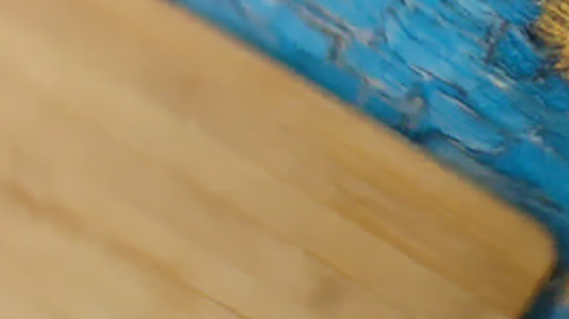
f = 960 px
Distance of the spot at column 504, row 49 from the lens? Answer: 0.374 m
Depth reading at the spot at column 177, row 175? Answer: 0.398 m
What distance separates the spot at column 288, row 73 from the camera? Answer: 0.384 m
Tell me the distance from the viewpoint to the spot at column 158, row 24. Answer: 0.389 m
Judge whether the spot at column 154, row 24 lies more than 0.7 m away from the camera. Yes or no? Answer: no
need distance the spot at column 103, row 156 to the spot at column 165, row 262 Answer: 0.049 m
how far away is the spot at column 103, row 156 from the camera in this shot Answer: 0.403 m
